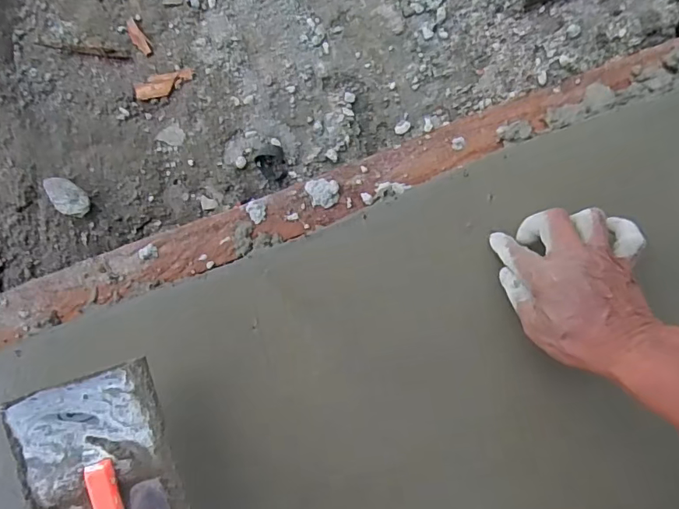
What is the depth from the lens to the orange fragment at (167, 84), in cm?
73.9
